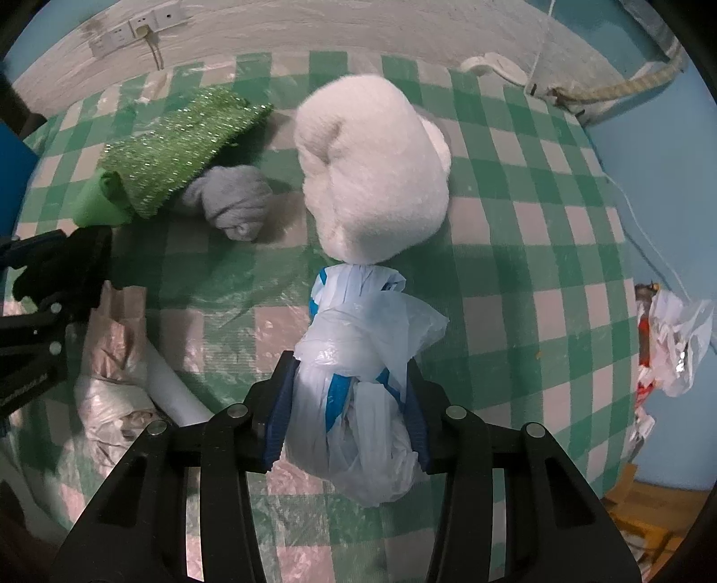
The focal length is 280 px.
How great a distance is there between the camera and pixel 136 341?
10.0cm

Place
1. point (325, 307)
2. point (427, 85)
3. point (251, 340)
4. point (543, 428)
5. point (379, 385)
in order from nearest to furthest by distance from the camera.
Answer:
point (543, 428), point (379, 385), point (325, 307), point (251, 340), point (427, 85)

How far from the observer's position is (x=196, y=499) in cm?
10.5

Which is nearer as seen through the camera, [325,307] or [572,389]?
[325,307]

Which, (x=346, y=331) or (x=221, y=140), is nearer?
(x=346, y=331)

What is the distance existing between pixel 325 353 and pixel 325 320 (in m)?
0.014

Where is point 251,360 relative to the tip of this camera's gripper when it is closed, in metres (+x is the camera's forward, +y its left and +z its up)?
(0.008, 0.052, -0.001)

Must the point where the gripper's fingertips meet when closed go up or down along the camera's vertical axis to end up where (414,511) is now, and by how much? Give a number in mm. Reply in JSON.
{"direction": "down", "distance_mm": 93}

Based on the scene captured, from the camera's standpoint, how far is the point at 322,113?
0.095 metres

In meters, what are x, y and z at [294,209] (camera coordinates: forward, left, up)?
(0.155, 0.031, 0.047)

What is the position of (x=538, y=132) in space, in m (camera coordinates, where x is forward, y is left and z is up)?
(0.181, -0.180, 0.148)

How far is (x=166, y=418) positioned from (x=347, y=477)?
0.093m

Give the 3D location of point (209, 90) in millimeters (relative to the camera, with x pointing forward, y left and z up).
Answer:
(151, 106, 153)

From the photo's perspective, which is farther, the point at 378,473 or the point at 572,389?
the point at 572,389

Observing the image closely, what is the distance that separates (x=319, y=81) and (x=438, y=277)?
16.4 cm

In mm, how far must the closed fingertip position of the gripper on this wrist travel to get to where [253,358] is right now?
51

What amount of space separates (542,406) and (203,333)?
0.221m

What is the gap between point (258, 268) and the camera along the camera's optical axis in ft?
0.483

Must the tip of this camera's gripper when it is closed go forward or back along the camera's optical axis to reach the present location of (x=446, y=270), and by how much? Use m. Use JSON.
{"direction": "forward", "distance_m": 0.029}

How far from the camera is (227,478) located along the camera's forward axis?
0.049 meters

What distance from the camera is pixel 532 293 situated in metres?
0.159

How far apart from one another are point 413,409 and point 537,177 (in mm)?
212

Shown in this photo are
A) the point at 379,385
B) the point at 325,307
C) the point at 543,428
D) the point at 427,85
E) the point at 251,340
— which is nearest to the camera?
the point at 543,428

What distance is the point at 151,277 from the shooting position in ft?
0.448

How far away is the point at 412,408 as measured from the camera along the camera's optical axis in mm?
85

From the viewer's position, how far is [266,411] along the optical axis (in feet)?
0.250

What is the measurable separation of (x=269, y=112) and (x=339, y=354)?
15.2 cm
